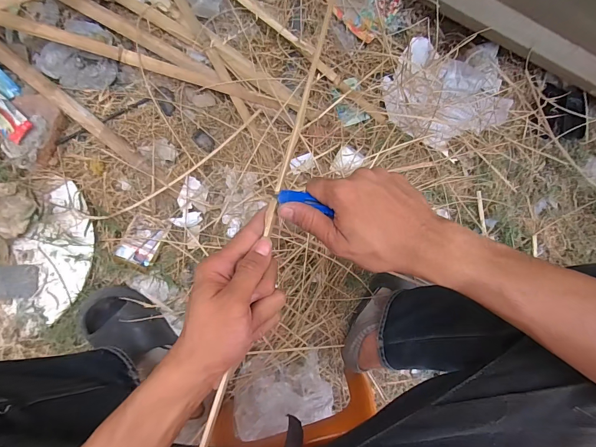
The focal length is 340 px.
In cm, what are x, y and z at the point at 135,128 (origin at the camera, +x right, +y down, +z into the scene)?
(-31.0, -18.4, 68.4)

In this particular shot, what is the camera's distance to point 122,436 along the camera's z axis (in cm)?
25.8

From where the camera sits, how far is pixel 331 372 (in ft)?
2.362

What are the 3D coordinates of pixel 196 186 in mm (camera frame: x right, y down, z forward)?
(-201, -75, 698)

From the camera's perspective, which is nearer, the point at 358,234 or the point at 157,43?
the point at 358,234

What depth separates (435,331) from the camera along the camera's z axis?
0.503 meters

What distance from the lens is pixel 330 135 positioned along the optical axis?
0.682 metres

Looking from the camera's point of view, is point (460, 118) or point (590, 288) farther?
point (460, 118)

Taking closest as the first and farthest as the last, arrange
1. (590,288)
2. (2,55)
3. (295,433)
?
(590,288) < (295,433) < (2,55)

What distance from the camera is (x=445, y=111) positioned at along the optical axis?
28.78 inches

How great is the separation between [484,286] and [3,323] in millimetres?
804

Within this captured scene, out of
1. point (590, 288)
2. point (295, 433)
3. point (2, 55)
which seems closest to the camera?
point (590, 288)

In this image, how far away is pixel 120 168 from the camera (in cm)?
68.5

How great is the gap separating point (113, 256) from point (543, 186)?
93.4 cm

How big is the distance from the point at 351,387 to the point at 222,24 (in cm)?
77.0

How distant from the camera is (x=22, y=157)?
619 mm

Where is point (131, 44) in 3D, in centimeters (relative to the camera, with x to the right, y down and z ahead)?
(-31.9, -34.7, 68.5)

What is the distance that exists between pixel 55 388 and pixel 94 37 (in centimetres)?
58.0

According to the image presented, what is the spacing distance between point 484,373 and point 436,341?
0.466 ft

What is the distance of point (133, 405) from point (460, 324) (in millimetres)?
413

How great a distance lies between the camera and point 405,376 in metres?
0.721

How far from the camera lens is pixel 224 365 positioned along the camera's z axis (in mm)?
275

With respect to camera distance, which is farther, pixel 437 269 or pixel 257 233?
pixel 257 233
